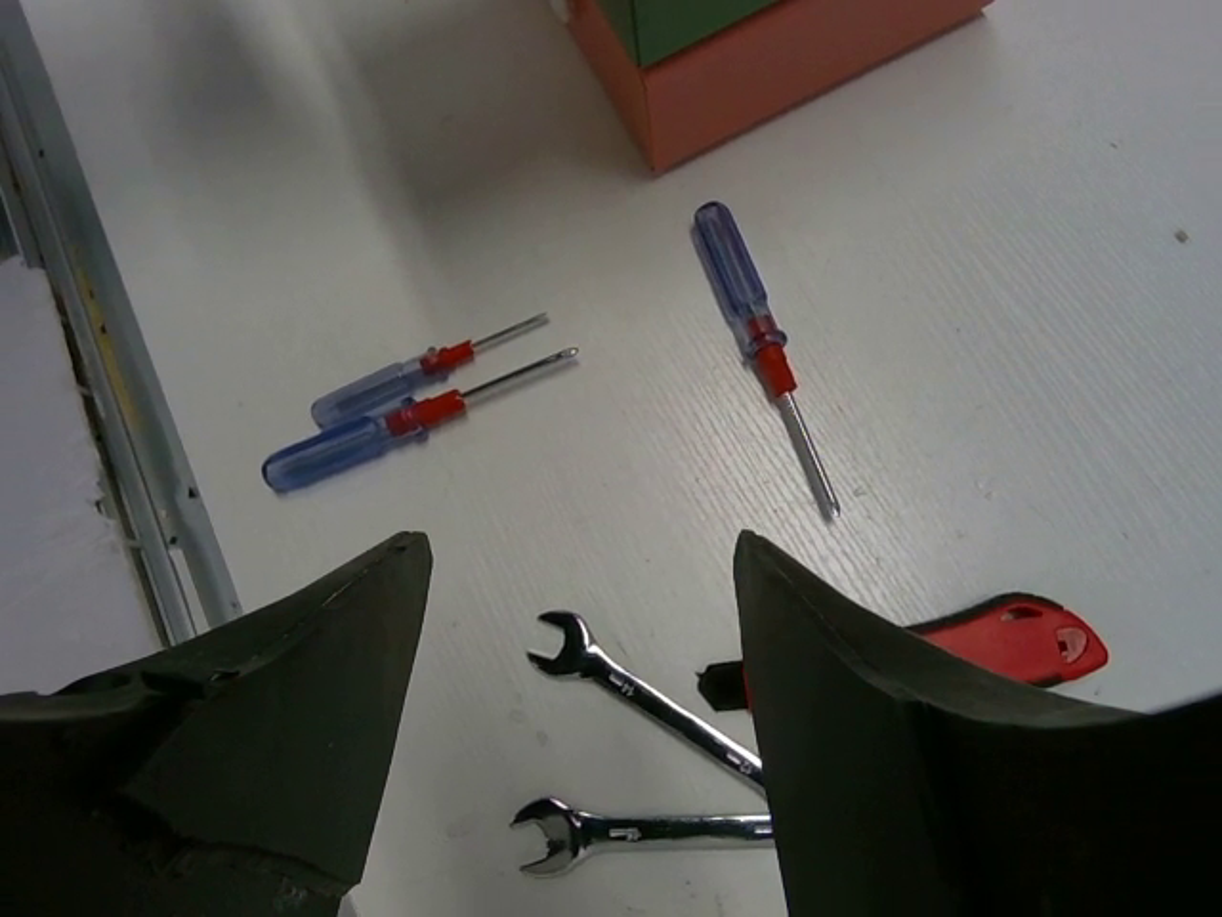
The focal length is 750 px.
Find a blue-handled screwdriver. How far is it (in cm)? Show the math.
Pixel: (739, 291)
Edges: (703, 207), (839, 515)
Size in pixels = √((839 − 703)² + (515 − 207)²) = 337 px
Physical size ≈ 16.2 cm
Depth = focal length × physical size / size in pixels = 750 × 16.2 / 337 = 36.1 cm
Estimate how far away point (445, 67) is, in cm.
42.3
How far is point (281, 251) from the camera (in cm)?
40.7
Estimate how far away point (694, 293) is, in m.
0.37
